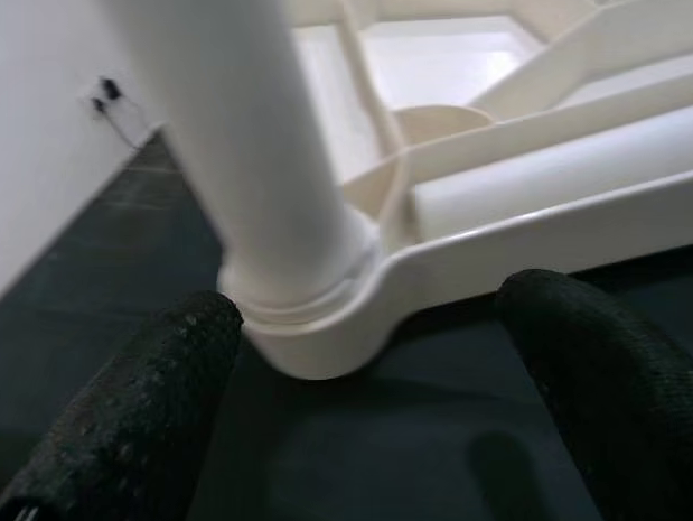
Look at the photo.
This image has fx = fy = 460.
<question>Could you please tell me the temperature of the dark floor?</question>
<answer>Sorry, the photo can't show that.</answer>
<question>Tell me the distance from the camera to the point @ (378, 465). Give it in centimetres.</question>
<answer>~14.5 centimeters</answer>
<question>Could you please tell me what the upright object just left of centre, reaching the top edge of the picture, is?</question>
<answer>A thick white cylindrical leg</answer>
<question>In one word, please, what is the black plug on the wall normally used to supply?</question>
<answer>Electricity</answer>
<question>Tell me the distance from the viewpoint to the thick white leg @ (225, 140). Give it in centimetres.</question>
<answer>~10.1 centimeters</answer>
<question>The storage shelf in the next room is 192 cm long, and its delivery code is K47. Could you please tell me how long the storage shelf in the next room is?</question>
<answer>192 cm</answer>
